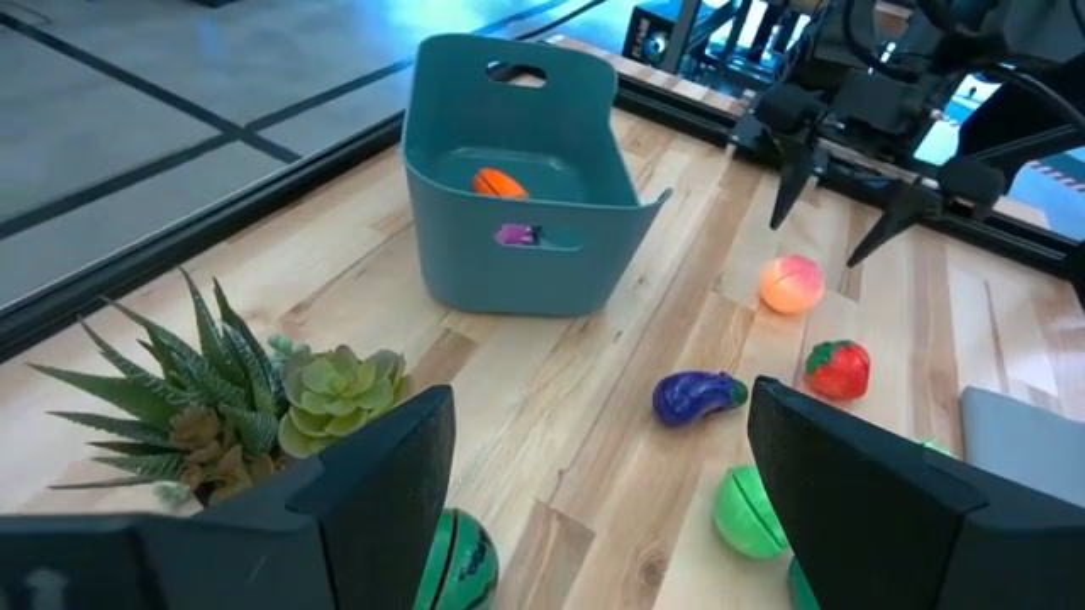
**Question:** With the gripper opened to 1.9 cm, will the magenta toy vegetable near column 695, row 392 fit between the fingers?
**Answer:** No.

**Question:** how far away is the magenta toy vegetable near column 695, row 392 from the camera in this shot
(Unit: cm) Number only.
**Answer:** 37.3

